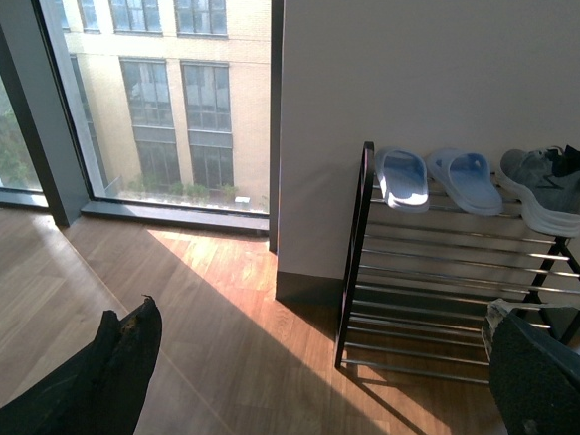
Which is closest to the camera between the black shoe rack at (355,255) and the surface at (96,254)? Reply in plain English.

Between the black shoe rack at (355,255) and the surface at (96,254), the one closer to the camera is the black shoe rack at (355,255).

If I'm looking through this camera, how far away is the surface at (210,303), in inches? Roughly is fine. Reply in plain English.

The range from the camera to the surface at (210,303) is 45 inches.

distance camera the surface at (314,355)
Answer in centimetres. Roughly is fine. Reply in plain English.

From where the picture was taken, the surface at (314,355) is about 98 centimetres away.

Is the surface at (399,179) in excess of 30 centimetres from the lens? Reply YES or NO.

YES.

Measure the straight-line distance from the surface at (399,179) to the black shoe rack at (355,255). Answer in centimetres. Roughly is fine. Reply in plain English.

Measured point to point, the surface at (399,179) and the black shoe rack at (355,255) are 18 centimetres apart.

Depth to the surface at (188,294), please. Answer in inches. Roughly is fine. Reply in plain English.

The distance from the camera to the surface at (188,294) is 46 inches.

